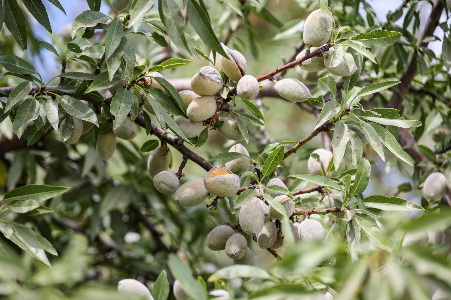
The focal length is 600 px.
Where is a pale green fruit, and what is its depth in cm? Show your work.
Pixel: (292, 89)
Edge pixels: (275, 84), (311, 96)
Size in pixels = √((311 − 275)² + (96 − 84)²) = 38 px
Real size ≈ 3.6 cm
Depth = focal length × real size ÷ size in pixels = 600 × 3.6 ÷ 38 = 56.8 cm
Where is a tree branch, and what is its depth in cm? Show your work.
Pixel: (295, 62)
Edge pixels: (257, 80), (331, 45)
Size in pixels = √((331 − 257)² + (80 − 45)²) = 82 px
Real size ≈ 7.9 cm
Depth = focal length × real size ÷ size in pixels = 600 × 7.9 ÷ 82 = 57.8 cm
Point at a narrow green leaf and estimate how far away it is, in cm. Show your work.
Pixel: (34, 192)
Edge pixels: (3, 197), (68, 189)
Size in pixels = √((68 − 3)² + (197 − 189)²) = 65 px
Real size ≈ 6.2 cm
Depth = focal length × real size ÷ size in pixels = 600 × 6.2 ÷ 65 = 57.2 cm
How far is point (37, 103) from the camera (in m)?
0.558
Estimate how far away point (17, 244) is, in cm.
53.0
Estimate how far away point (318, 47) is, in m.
0.585
